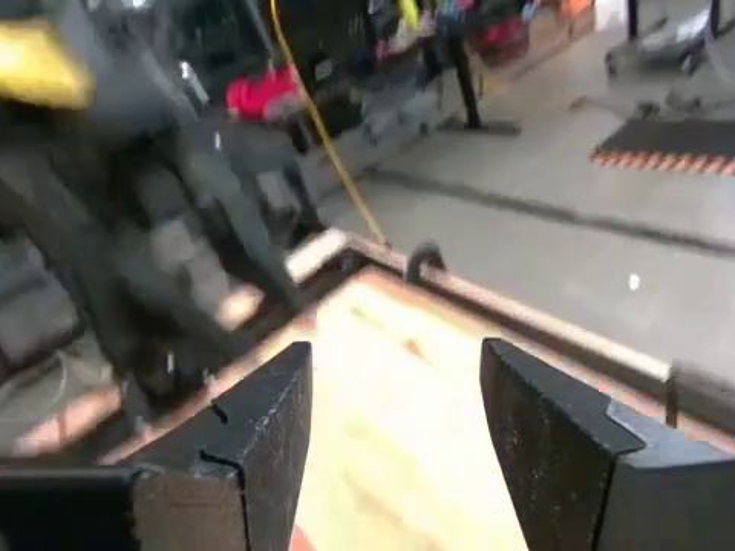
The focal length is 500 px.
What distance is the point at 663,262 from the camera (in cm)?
188.3

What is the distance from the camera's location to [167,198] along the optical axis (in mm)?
247

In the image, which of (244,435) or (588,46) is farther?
(588,46)

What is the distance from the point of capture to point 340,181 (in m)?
3.617

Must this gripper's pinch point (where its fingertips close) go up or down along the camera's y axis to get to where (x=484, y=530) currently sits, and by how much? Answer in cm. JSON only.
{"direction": "down", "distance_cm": 20.2}

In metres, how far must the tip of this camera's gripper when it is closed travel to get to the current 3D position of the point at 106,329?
0.167

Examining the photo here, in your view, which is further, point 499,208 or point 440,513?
point 499,208

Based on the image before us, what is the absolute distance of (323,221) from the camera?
125.80 inches

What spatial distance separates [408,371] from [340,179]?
10.253 ft

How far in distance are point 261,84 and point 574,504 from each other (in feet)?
9.517

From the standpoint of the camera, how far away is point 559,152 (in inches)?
113.29

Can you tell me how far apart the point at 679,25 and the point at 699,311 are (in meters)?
2.677

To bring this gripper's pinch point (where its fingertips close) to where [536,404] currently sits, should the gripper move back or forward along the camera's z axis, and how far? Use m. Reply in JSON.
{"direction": "back", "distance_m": 0.030}

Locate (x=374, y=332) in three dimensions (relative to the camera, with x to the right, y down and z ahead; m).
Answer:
(0.009, 0.080, 0.699)

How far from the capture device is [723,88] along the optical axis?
2.828 meters

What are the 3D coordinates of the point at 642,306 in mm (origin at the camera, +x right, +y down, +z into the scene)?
(952, 109, 1743)

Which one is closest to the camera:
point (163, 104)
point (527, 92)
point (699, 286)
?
point (163, 104)

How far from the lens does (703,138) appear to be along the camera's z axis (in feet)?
8.145

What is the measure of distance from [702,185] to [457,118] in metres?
2.018

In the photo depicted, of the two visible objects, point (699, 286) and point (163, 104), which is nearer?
point (163, 104)

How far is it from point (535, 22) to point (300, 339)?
4.922 m

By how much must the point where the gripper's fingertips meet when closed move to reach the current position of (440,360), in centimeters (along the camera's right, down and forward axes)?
(8.2, 8.6, 50.6)

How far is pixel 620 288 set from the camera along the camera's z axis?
1847 millimetres

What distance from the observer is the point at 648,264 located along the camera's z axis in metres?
1.903

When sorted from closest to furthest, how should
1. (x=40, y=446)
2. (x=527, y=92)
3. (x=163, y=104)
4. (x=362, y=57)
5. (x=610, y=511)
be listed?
(x=610, y=511) → (x=163, y=104) → (x=40, y=446) → (x=362, y=57) → (x=527, y=92)

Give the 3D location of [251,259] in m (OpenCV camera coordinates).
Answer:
(-0.057, -0.008, 0.245)

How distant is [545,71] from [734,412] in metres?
4.197
